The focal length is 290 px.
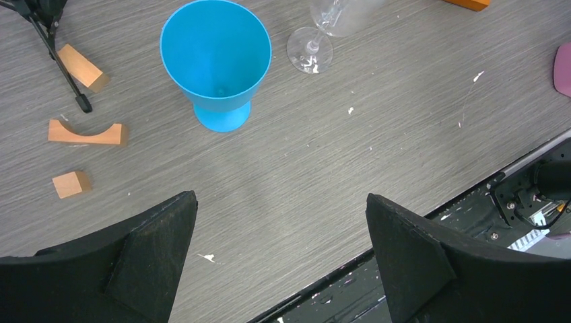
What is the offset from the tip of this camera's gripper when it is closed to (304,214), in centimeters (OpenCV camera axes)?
(3.0, 5.4, 25.0)

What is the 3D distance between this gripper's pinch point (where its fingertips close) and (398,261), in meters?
0.06

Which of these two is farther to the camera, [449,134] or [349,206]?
[449,134]

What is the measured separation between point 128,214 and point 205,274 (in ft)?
0.40

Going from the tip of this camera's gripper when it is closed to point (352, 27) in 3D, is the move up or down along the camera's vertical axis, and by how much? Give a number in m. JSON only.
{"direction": "up", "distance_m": 0.154}

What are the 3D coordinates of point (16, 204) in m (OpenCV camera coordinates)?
(-0.312, 0.049, 0.334)

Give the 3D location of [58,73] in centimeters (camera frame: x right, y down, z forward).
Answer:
(-27.6, -10.8, 35.0)

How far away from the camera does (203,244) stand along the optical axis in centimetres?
37.2

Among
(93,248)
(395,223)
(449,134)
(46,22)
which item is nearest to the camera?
(93,248)

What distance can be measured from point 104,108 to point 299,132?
250 millimetres

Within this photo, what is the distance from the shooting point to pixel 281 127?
1.313 feet

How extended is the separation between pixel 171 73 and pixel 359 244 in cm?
32.7

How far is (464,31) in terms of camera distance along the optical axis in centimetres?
46.8

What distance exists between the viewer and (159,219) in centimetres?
10.6

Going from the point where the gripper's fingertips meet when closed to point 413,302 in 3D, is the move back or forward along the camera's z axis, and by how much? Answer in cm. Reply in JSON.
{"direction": "back", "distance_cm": 5.4}

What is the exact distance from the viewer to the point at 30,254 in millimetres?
334

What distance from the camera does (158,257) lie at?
0.345ft

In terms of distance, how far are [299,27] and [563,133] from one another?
488 mm

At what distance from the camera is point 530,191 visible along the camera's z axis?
461 millimetres

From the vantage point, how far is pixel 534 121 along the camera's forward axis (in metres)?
0.49

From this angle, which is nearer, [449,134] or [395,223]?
[395,223]

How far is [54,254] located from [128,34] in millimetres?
379

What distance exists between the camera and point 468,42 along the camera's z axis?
0.47 meters

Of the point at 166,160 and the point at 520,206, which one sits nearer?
the point at 166,160

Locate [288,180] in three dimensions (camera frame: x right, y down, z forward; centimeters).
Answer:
(0.4, 2.4, 39.8)

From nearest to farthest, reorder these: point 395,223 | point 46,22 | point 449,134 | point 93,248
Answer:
point 93,248, point 395,223, point 46,22, point 449,134

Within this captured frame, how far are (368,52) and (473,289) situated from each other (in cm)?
42.2
